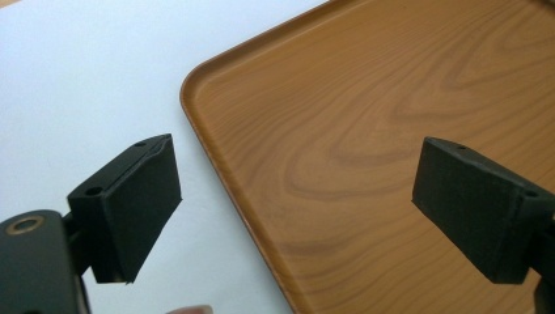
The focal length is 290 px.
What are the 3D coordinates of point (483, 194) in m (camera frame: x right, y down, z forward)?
(0.053, 0.010, 0.073)

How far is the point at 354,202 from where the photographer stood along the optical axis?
183mm

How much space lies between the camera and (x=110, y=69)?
0.259m

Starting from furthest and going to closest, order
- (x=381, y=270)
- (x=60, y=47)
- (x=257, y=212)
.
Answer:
1. (x=60, y=47)
2. (x=257, y=212)
3. (x=381, y=270)

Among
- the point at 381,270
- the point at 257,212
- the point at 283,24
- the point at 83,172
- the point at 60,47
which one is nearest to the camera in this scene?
the point at 381,270

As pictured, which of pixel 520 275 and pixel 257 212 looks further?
pixel 257 212

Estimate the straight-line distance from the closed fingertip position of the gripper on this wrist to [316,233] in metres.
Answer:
0.076

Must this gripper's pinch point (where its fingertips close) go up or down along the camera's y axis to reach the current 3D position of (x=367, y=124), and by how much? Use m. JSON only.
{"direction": "up", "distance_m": 0.031}

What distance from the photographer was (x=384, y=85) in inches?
8.69

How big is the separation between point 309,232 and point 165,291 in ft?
0.309

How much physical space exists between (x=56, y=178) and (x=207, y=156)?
0.116 meters

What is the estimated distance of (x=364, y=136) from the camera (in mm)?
203

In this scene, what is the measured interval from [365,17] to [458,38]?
79 mm

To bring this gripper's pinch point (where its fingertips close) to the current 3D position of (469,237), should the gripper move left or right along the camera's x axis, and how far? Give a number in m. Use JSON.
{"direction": "right", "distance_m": 0.043}

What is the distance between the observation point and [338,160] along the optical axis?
197 mm

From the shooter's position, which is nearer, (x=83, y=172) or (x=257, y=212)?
(x=257, y=212)

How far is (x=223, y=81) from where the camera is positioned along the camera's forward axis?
0.778 ft

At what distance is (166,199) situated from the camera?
0.093 meters

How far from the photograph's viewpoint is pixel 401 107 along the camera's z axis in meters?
0.210

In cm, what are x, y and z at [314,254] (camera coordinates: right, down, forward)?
(2.2, 5.9, 17.2)

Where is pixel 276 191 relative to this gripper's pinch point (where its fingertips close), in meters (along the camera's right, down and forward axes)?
(-0.010, 0.016, 0.077)

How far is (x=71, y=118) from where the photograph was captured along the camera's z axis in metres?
0.237

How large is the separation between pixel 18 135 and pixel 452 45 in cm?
36.7

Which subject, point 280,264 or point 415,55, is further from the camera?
point 415,55

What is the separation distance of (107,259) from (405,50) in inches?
9.83

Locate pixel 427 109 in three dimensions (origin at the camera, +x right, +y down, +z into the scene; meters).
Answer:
(0.110, -0.035, 0.208)

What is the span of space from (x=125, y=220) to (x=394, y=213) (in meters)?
0.156
